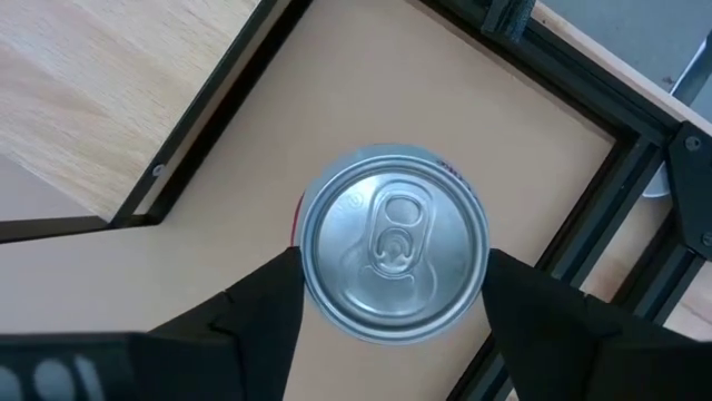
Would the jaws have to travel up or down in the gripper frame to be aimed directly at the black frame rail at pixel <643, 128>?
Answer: Up.
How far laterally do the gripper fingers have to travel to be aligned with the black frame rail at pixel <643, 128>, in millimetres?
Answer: 167 mm to the right.
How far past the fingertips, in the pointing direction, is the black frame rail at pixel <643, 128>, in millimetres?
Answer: 130 mm.
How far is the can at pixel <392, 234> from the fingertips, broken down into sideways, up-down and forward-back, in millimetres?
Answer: 1 mm to the left, 10 mm up and 2 mm back.
